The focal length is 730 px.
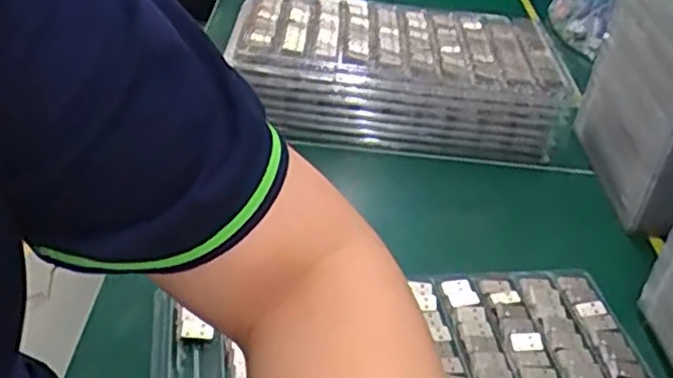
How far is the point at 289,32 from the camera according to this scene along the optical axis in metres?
0.668

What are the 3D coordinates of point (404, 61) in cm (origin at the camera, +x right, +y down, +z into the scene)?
(6.0, -11.4, 64.6)

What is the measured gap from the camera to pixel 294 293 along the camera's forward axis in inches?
10.14

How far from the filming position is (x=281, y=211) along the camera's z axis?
275mm

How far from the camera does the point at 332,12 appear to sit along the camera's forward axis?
715 millimetres

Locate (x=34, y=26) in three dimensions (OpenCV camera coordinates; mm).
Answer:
(-90, -48, 219)

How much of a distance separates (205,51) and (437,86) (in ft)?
1.268

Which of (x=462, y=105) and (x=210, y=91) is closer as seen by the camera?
(x=210, y=91)

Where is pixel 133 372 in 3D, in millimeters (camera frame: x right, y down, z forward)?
(-113, 102, 411)

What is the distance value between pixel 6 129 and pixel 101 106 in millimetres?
29

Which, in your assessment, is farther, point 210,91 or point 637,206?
point 637,206

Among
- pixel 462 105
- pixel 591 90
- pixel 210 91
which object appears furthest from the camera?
pixel 591 90

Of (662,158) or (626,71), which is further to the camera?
(626,71)

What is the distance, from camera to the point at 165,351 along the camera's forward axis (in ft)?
1.380

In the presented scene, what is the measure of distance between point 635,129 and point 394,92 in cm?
20.0

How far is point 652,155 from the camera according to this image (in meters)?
0.549

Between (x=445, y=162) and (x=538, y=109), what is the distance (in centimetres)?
9.2

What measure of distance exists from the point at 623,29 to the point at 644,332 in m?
0.298

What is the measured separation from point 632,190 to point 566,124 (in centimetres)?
9.7

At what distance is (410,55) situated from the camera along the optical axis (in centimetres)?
65.7

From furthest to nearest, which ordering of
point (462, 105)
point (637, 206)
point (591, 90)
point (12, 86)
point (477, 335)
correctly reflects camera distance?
point (591, 90) → point (462, 105) → point (637, 206) → point (477, 335) → point (12, 86)

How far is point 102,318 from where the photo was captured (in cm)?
44.3

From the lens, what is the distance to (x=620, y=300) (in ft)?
1.648
